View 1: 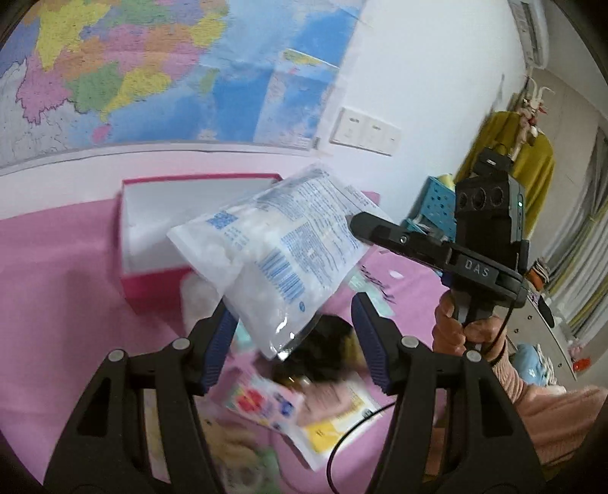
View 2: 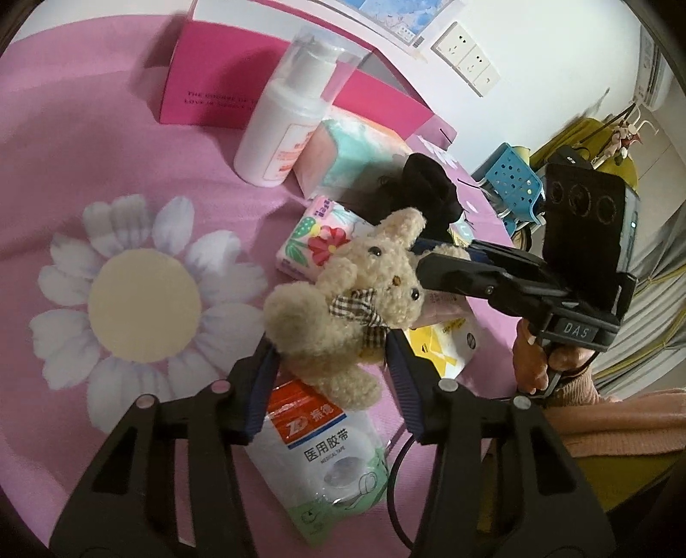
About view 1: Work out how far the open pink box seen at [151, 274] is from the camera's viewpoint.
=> Roughly 201 mm.
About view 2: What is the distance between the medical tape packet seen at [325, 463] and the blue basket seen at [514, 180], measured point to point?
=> Roughly 1000 mm.
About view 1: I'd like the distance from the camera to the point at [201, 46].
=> Roughly 235 mm.
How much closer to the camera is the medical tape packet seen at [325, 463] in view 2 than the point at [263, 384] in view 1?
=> 108 mm.
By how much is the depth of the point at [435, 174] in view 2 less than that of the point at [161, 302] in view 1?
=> 52 mm.
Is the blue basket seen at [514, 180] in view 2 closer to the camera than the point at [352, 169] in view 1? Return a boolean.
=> False
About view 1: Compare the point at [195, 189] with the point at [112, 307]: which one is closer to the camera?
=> The point at [112, 307].
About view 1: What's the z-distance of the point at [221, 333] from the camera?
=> Roughly 83 mm.
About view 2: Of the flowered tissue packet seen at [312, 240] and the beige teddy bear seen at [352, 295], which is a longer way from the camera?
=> The flowered tissue packet.
